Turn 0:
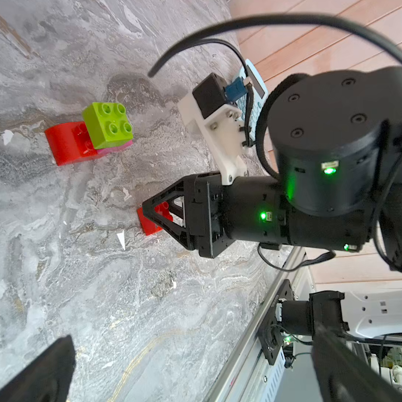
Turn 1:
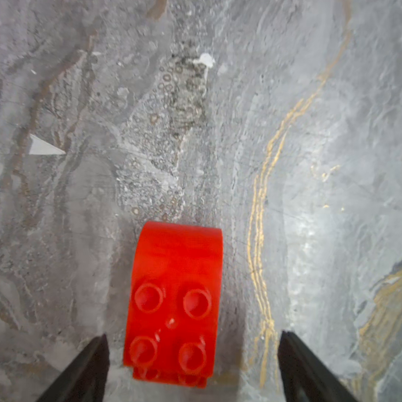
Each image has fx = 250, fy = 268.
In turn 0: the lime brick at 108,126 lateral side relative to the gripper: Left.
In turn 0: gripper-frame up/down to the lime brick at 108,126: Up by 49 millimetres.
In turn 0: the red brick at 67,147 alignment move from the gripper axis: Left by 113 millimetres / up by 31 millimetres.
